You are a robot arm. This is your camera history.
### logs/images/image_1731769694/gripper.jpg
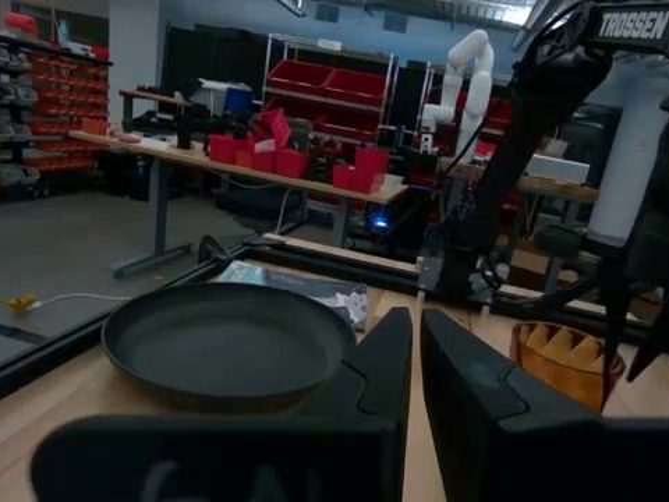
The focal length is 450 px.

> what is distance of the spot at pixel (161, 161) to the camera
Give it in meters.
3.0 meters
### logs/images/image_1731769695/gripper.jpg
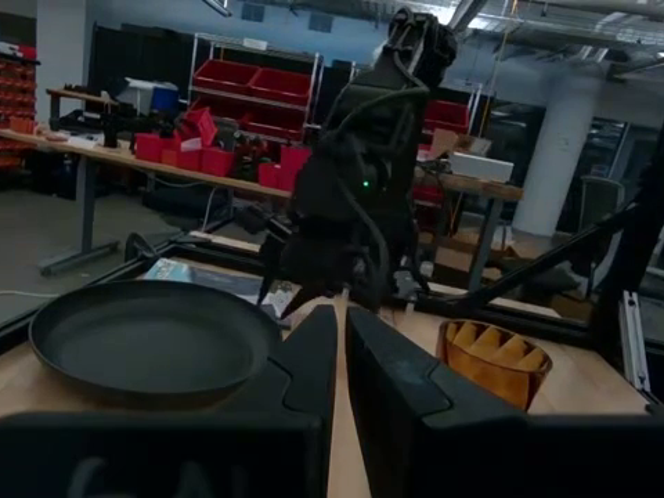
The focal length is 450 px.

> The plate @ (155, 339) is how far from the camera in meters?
0.5 meters
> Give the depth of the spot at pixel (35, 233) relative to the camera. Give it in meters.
3.3 meters
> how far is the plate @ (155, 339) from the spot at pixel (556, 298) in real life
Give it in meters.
2.4 meters
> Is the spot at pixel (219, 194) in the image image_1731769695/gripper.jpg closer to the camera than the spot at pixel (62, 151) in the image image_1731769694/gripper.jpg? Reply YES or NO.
YES
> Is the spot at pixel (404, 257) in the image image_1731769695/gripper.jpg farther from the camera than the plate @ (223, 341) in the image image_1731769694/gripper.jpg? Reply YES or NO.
YES
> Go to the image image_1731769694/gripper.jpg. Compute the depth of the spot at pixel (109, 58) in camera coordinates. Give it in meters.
4.8 meters
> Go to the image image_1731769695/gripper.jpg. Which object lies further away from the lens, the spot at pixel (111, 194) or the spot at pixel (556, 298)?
the spot at pixel (111, 194)
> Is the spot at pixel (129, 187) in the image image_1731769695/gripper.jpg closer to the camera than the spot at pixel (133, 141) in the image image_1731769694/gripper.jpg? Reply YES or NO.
NO
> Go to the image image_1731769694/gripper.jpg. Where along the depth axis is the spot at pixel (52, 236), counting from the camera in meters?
3.4 meters
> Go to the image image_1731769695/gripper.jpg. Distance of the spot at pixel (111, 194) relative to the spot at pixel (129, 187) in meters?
0.3 meters
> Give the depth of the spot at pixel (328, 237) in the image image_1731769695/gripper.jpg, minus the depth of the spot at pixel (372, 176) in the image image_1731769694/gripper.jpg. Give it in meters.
-2.0 meters
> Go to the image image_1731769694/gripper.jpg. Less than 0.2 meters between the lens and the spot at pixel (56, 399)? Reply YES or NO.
NO
